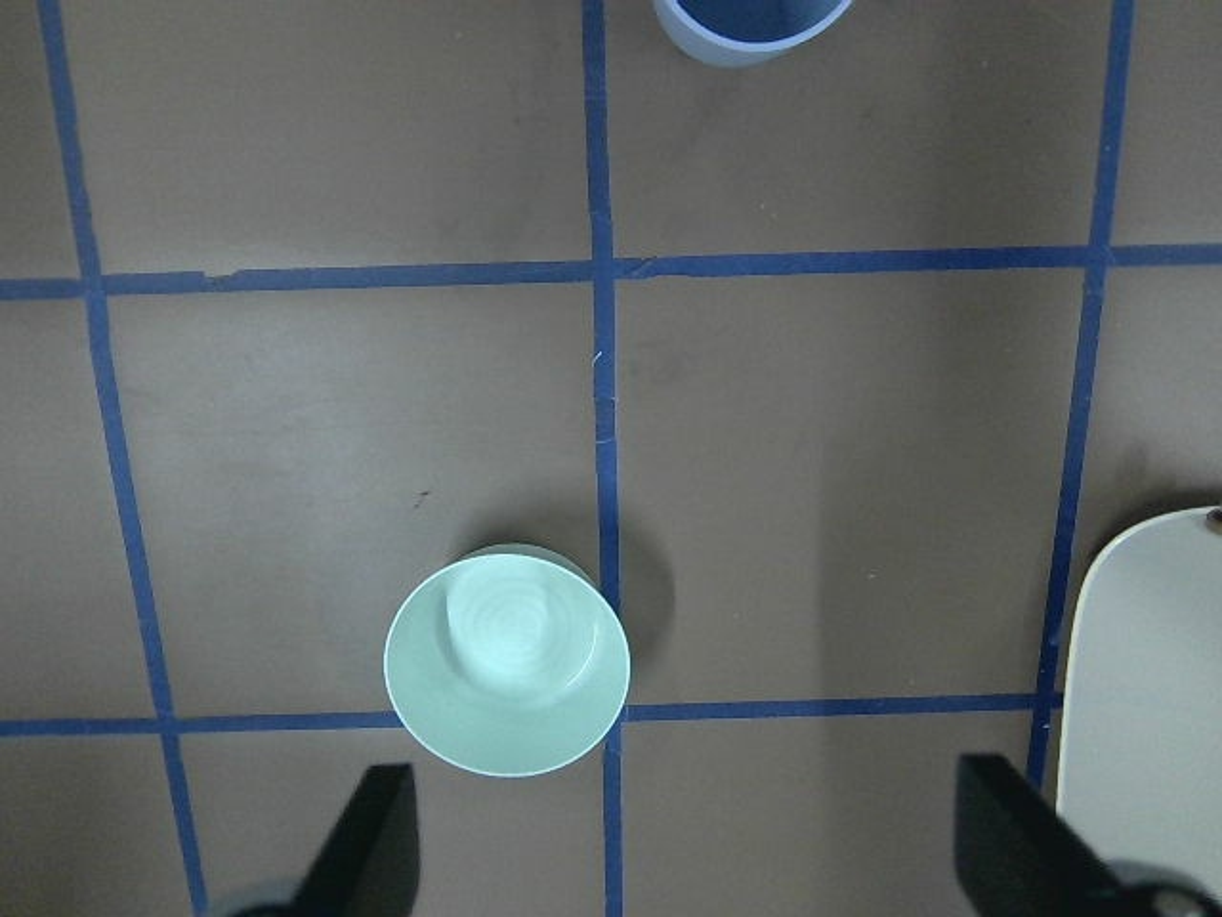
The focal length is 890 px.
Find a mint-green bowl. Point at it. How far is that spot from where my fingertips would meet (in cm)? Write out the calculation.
Where the fingertips would meet: at (680, 778), depth: about 16.0 cm
Mint-green bowl: at (506, 667), depth: about 47.7 cm
Forward = object depth - fingertip depth = 47.7 - 16.0 = 31.7 cm
Right of the fingertips: about -7.0 cm
Down from the fingertips: about 5.5 cm
Distance = sqrt(forward^2 + right^2 + down^2) = sqrt(31.7^2 + (-7.0)^2 + 5.5^2) = 32.9 cm
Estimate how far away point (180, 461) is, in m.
0.446
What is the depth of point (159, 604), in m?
0.467
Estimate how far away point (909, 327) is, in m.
0.429
